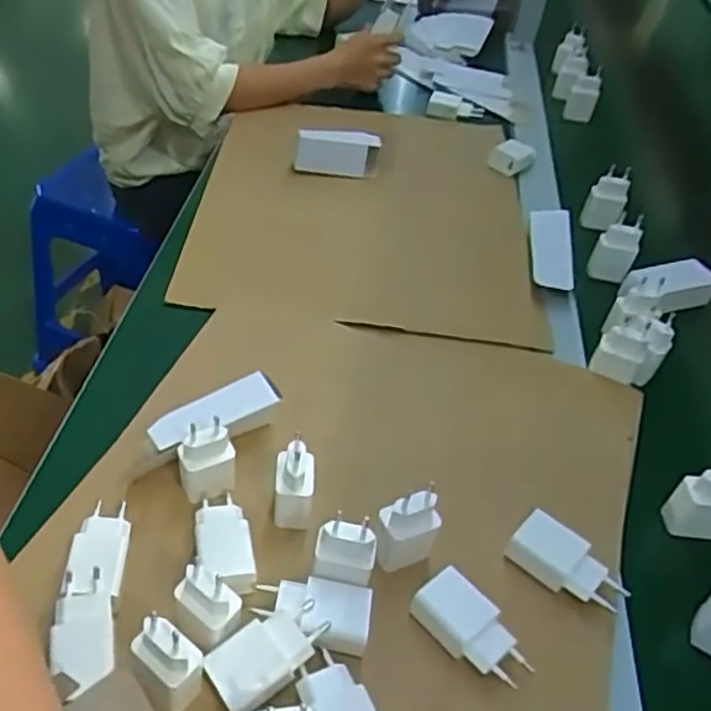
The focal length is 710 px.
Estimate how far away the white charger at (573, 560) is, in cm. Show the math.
Edge pixels: (523, 521), (628, 596)
Real size ≈ 9.3 cm
Size in the image = sqrt((628 - 523)^2 + (596 - 521)^2) = 129 px
Depth = focal length * real size / size in the image = 710 * 9.3 / 129 = 51.2 cm
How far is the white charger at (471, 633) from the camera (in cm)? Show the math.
Edge pixels: (417, 590), (516, 688)
Real size ≈ 9.2 cm
Size in the image = sqrt((516 - 417)^2 + (688 - 590)^2) = 139 px
Depth = focal length * real size / size in the image = 710 * 9.2 / 139 = 47.0 cm
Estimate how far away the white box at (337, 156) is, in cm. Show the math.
Edge pixels: (297, 138), (381, 146)
Real size ≈ 11.0 cm
Size in the image = sqrt((381 - 297)^2 + (146 - 138)^2) = 84 px
Depth = focal length * real size / size in the image = 710 * 11.0 / 84 = 93.0 cm
